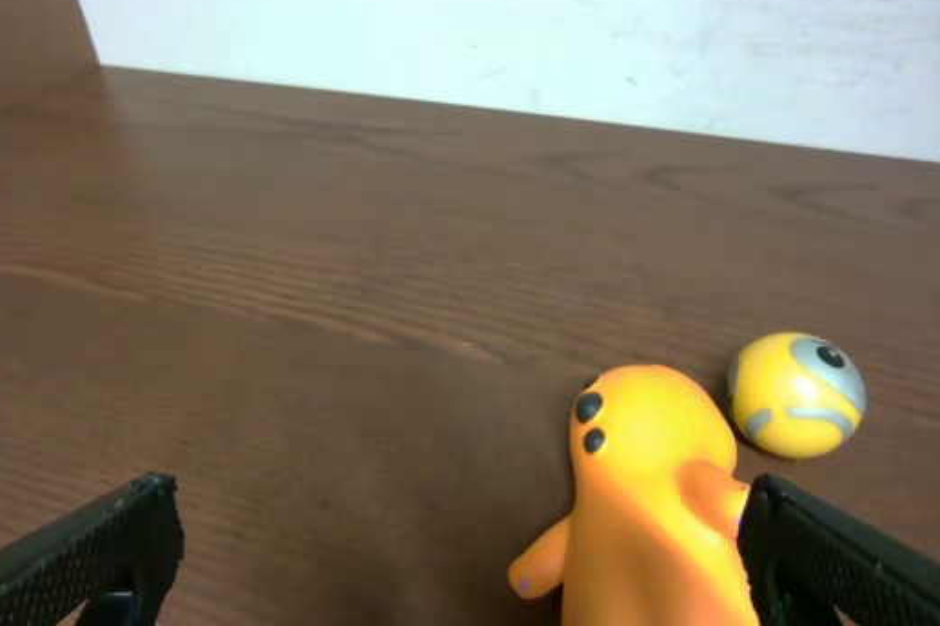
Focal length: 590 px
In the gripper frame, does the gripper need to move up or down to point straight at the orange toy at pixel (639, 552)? down
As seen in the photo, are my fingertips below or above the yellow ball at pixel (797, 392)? below
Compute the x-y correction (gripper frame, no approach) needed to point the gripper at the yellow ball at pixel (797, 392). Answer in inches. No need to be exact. 6 in right, 3 in down
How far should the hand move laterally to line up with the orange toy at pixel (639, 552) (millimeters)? 61 mm right
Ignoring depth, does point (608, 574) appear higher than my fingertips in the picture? no
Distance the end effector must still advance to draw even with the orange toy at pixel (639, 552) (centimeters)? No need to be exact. 6 cm
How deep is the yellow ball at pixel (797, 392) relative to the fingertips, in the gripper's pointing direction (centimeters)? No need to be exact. 14 cm
